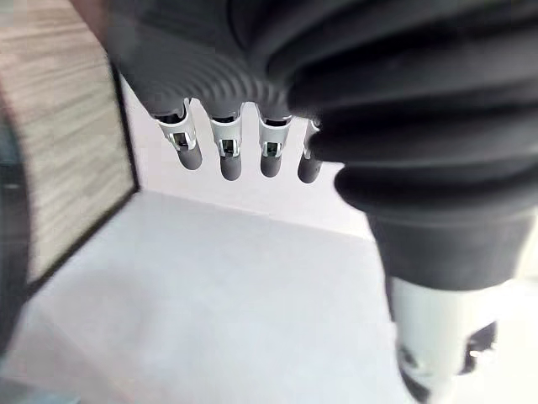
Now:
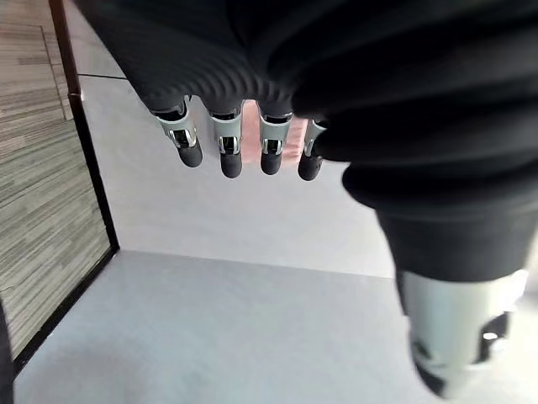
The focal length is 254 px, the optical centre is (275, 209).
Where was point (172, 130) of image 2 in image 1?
on the gripper
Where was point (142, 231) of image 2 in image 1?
[162, 176]
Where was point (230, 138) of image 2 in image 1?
on the gripper
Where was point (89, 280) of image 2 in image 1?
[111, 214]
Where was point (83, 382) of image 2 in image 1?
[102, 300]
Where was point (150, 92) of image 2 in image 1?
on the gripper
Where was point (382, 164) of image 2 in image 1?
on the gripper
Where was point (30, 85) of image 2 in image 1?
[62, 7]
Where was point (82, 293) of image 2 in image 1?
[105, 224]
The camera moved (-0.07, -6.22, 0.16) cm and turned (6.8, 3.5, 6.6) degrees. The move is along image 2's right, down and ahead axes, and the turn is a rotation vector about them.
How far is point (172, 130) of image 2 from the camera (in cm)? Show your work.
Match in image 1: it moves with the camera, so can't triangulate
Estimated depth ≈ 12.7 cm
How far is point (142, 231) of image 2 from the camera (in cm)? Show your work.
Match in image 1: (162, 176)
Lens distortion: small
Without the rotation = (162, 176) rotated by (-6.8, -3.5, -6.6) degrees = (142, 220)
Shift in y = 220 - 231 = -11 px
Pixels from centre = 220 - 209 = 11 px
Depth = (focal length · move down - pixels from centre · move ahead) / shift = (254 · (-6.22) - 11 · 0.16) / (-11) = (-1579.88 - 1.76) / (-11) = -1581.64 / (-11) = 143.8 cm
